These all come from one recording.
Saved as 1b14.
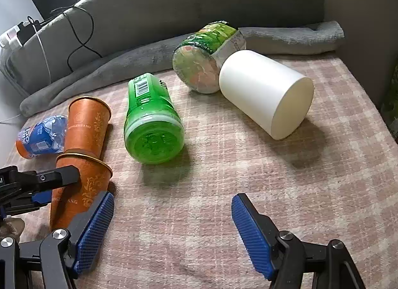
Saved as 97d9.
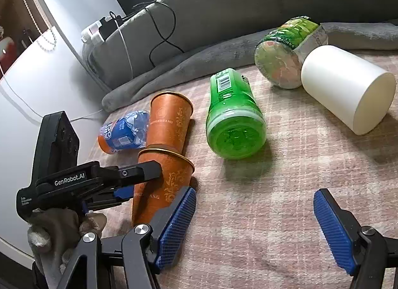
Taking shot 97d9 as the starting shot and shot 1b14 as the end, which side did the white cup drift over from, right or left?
Right.

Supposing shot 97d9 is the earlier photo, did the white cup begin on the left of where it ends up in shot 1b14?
No.

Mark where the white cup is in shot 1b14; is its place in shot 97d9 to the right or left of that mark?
Right.

